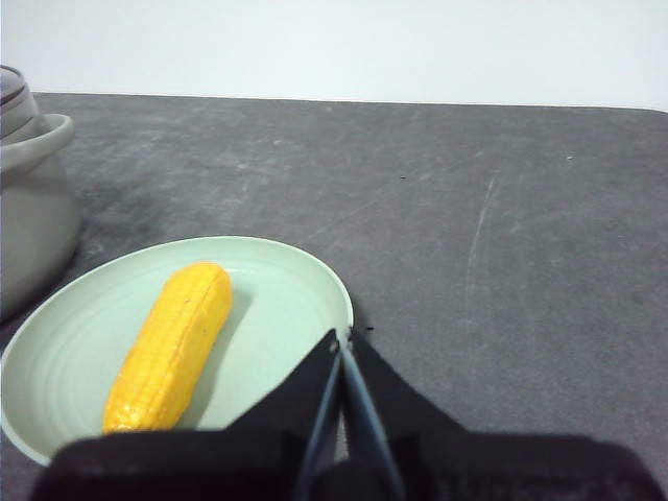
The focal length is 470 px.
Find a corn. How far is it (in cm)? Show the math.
Pixel: (172, 346)
Edges: (136, 337), (203, 368)
Span in pixels = √((203 − 136)² + (368 − 337)²) = 74 px
True span ≈ 4.0 cm
Distance = focal length × true span ÷ span in pixels = 470 × 4.0 ÷ 74 = 25.4 cm
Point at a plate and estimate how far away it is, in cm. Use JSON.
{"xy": [297, 303], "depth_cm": 32.8}
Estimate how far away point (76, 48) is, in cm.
80.2
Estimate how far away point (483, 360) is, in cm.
29.0
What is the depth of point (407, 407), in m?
0.087
